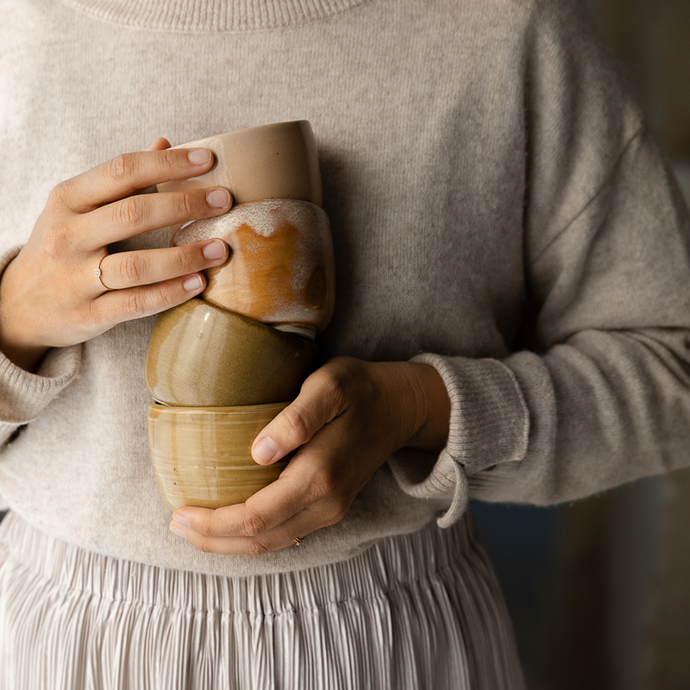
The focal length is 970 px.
Let's figure out how wide the stack of ceramic cup at <242, 317> is. -> around 7.7cm
How broad is the orange glazed ceramic cup at <272, 263>? -> around 7.5cm
Tell me how far into the scene the stack of ceramic cup at <242, 317> sits, measured from the camera. -> around 47.9cm
Depth estimate for the orange glazed ceramic cup at <272, 263>, please. -> around 47.5cm
The length of the stack of ceramic cup at <242, 317> is what? -> around 19.6cm
please estimate depth for the ceramic cup at <222, 358> -> around 47.8cm
Could you tell me how long the ceramic cup at <222, 358> is in the real world? -> around 8.0cm
